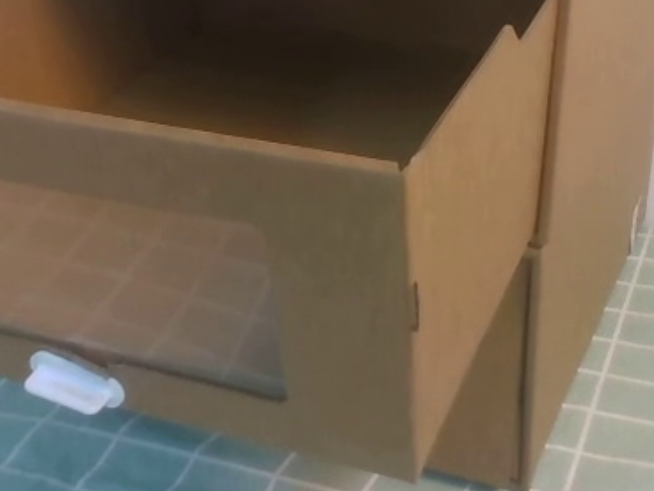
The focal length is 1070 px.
### closer one? the sleeve at (610, 63) / the spot at (317, 330)
A: the spot at (317, 330) B: the sleeve at (610, 63)
A

### Is the spot at (598, 420) nearer than 90 centimetres to the camera or not?
A: No B: Yes
B

### Range to the spot at (183, 445)?
A: 59.2 centimetres B: 32.3 centimetres C: 17.6 centimetres
A

### What distance separates the spot at (246, 230) from the camera?
A: 33.4 centimetres B: 63.3 centimetres
A

### Of the spot at (423, 2) and the spot at (276, 189), which one is farther from the camera?
A: the spot at (276, 189) B: the spot at (423, 2)
B

### Need depth of the spot at (519, 362) from the camera.
A: 50.1 centimetres B: 71.8 centimetres
A

